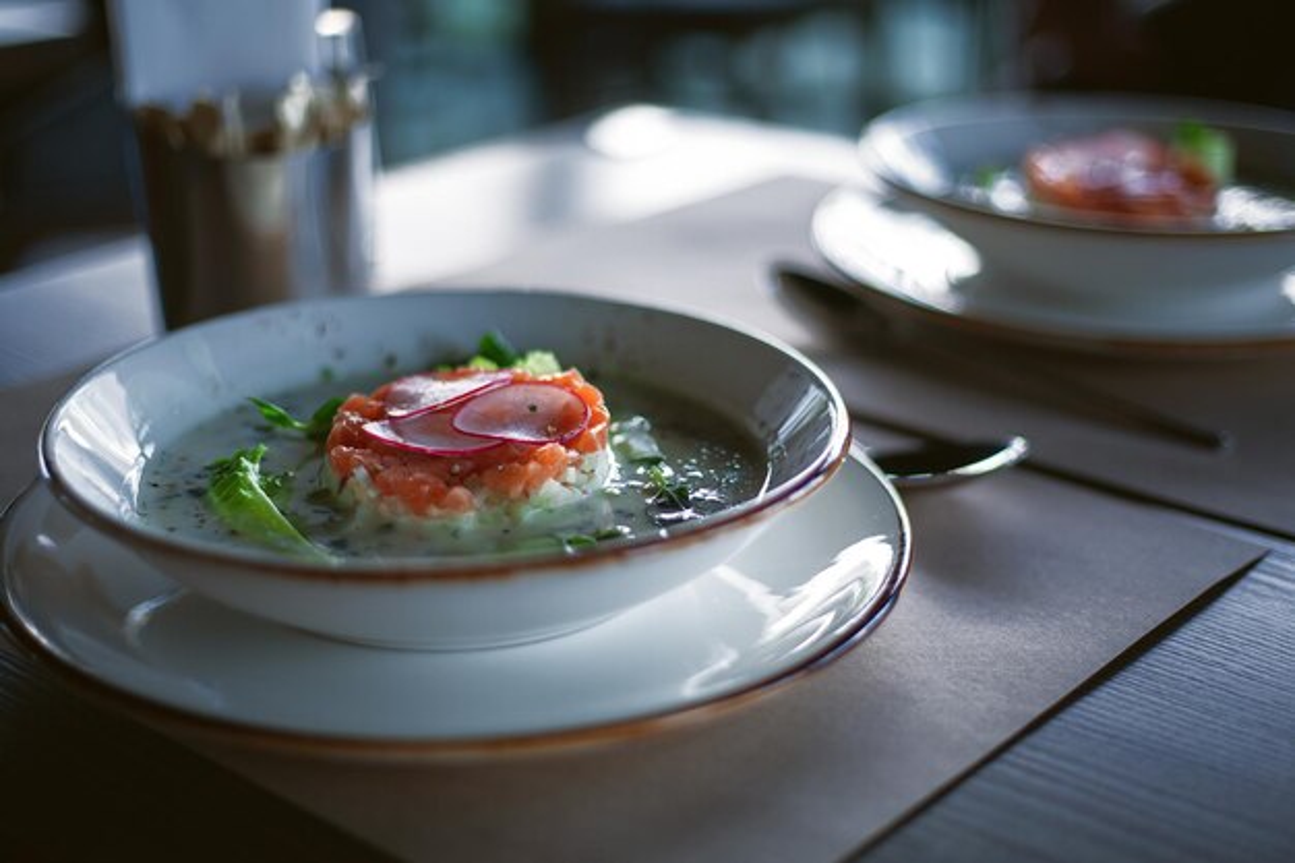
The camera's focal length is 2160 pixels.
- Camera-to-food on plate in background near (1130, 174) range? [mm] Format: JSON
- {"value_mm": 941}
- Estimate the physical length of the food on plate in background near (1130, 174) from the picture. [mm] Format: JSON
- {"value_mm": 90}
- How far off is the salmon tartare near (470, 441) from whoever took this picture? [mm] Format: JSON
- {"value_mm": 609}
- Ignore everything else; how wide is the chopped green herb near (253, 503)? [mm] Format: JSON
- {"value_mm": 20}
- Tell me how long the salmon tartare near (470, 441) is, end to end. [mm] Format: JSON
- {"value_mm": 80}
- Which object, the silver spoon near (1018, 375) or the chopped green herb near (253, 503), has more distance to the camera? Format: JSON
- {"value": "silver spoon"}
